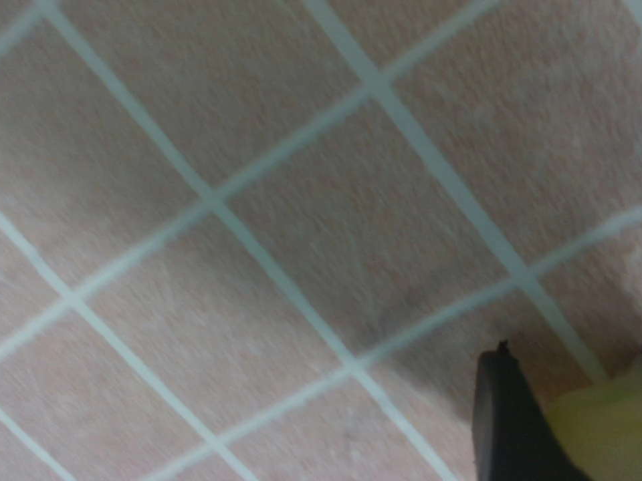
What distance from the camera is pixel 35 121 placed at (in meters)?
0.115

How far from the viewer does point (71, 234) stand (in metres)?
0.123

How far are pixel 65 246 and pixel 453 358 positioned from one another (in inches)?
3.25

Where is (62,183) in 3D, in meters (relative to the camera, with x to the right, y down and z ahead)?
(-0.051, -0.011, 0.121)

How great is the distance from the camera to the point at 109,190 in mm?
118

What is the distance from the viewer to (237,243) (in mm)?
121

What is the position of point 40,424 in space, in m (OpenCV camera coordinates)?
(-0.064, 0.042, 0.139)

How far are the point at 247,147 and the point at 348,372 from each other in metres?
0.052

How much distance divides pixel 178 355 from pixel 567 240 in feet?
0.272

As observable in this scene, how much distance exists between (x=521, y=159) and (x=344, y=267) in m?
0.039

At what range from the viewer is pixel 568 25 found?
0.337ft

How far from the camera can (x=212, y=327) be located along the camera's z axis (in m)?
0.128

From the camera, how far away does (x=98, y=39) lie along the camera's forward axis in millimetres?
110

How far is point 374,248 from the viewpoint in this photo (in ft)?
0.389

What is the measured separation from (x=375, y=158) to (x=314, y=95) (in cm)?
1.6

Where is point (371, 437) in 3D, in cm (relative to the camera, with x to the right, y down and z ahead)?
(1.1, 4.3, 13.3)

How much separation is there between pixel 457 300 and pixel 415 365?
17 millimetres

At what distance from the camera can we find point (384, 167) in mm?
112
